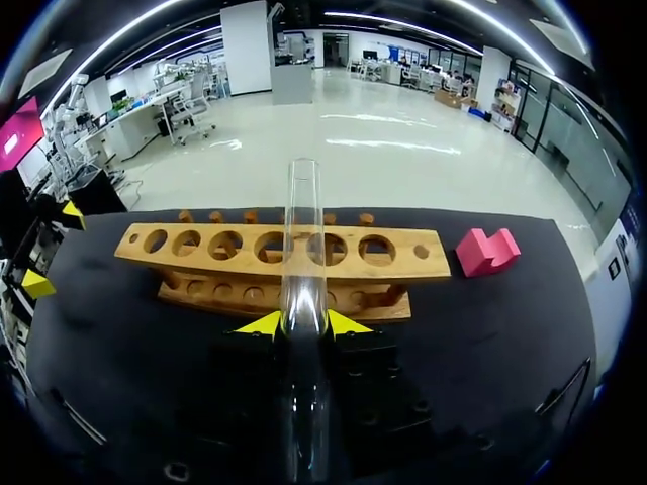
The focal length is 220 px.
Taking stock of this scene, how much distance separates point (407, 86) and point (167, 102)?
603.4cm

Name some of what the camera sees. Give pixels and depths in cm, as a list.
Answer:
- rack (435, 265): 10.9 cm
- test tube (300, 252): 10.8 cm

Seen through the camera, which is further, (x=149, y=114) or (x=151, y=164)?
(x=149, y=114)

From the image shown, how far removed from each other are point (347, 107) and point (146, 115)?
3.359 m

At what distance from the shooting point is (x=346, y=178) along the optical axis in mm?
1679

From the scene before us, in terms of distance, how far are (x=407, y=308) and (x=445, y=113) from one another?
5.079 m

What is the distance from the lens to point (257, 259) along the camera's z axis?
0.378ft

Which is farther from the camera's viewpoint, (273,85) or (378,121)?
(273,85)

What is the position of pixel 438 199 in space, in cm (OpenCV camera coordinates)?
(106.2, -29.9, 153.7)

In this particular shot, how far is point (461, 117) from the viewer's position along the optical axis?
11.161 ft

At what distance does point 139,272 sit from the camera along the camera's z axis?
195 millimetres

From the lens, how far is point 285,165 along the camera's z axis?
5.944 feet

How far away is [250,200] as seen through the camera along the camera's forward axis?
1.497m

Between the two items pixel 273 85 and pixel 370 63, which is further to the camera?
pixel 370 63

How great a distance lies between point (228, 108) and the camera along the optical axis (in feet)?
10.660

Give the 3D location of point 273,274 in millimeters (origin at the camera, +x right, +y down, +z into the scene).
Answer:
(-19, 20, 110)

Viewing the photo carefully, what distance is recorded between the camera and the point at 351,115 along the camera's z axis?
2.719m

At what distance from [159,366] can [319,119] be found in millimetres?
2973
